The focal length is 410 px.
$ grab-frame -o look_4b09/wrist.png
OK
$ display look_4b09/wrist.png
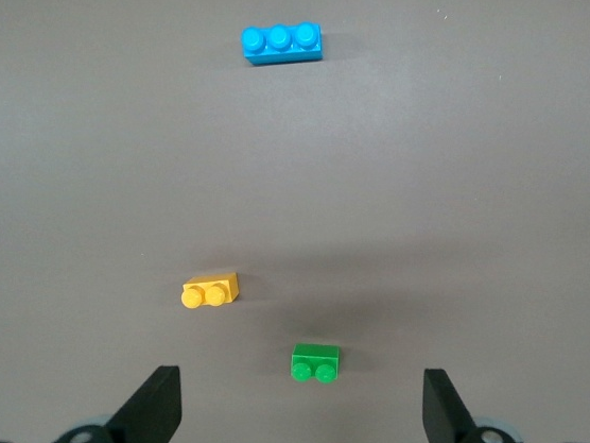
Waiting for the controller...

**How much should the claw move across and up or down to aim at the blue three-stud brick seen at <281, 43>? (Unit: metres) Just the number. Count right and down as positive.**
-0.047, -0.243

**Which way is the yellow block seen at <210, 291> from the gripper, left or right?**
left

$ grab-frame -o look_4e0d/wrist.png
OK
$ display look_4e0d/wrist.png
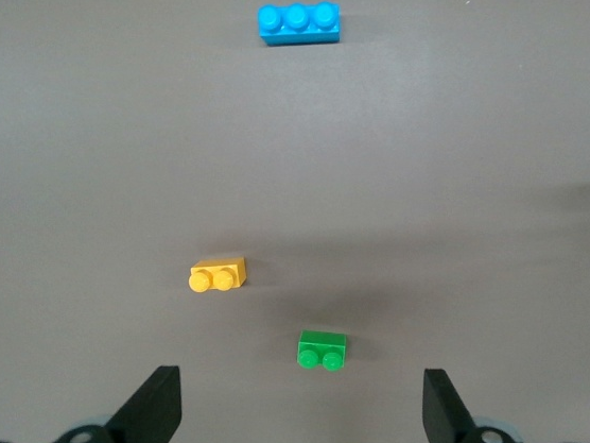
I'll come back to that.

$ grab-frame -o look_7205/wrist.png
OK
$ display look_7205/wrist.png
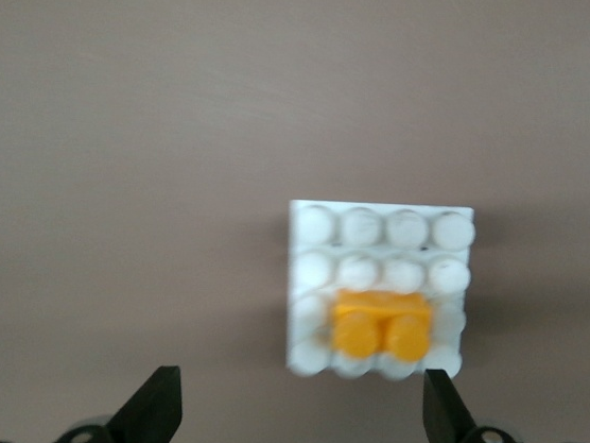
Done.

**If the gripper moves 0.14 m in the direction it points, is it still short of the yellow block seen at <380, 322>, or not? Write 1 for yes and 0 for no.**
0

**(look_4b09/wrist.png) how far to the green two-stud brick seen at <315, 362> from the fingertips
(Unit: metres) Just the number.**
0.400

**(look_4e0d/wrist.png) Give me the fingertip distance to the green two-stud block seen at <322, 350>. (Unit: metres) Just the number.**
0.392

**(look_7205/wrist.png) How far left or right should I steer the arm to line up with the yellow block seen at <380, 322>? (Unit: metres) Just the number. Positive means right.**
0.043

